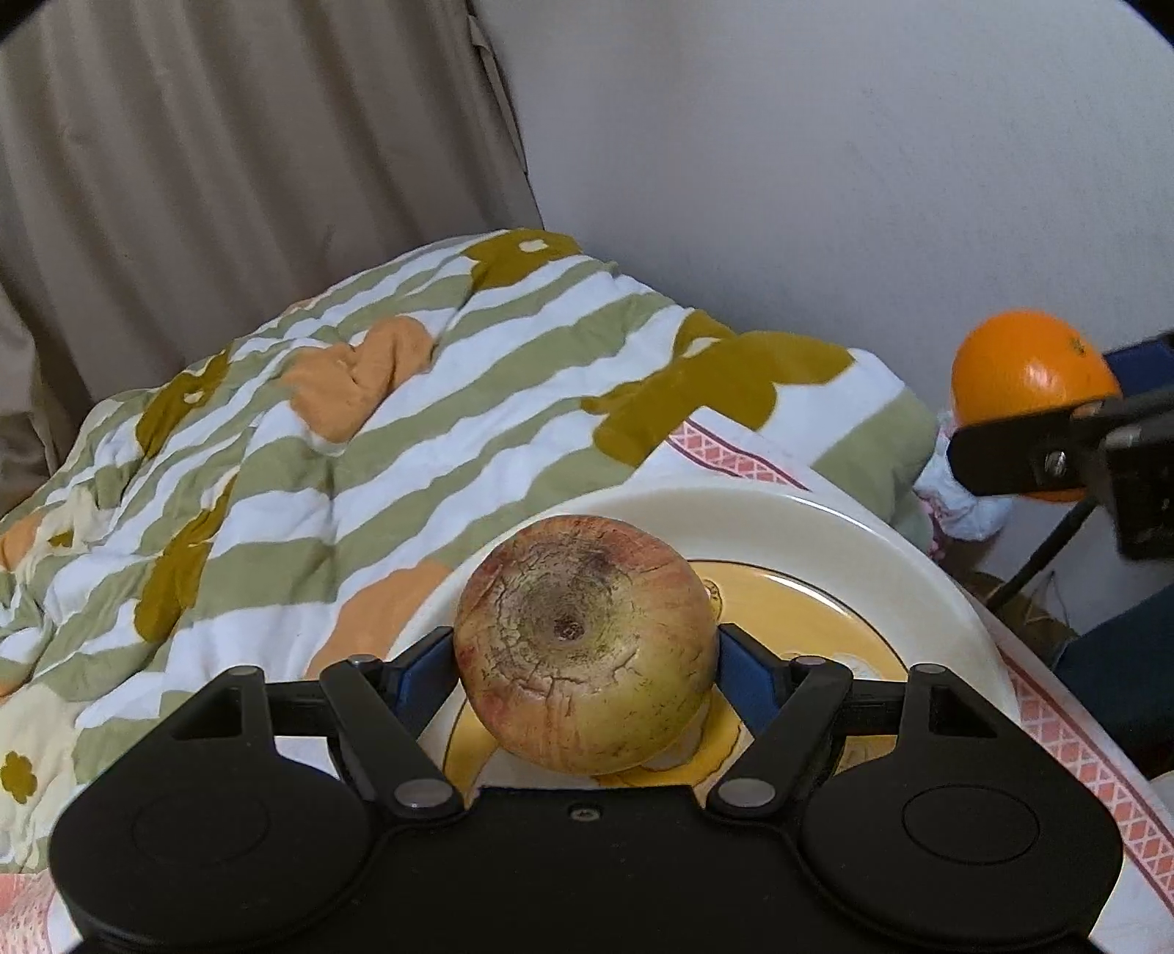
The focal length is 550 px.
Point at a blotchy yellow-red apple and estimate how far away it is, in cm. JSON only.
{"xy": [585, 647], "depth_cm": 12.0}
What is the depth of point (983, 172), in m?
0.348
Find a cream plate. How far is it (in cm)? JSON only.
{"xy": [843, 529], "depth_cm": 17.2}
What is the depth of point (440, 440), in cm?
58.1
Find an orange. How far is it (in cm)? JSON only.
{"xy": [1026, 368], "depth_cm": 9.6}
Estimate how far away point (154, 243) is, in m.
0.753
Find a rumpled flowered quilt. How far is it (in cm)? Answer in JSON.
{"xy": [366, 440], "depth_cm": 60.5}
